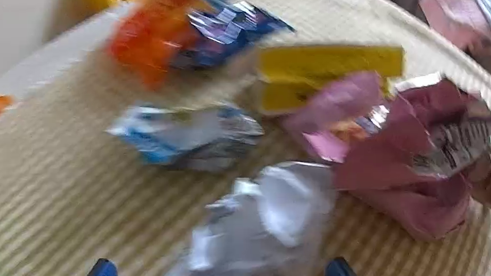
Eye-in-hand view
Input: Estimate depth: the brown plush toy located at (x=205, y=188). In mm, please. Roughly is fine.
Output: Not in frame.
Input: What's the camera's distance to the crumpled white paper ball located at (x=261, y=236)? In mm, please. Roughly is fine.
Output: 140 mm.
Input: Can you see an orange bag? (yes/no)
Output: Yes.
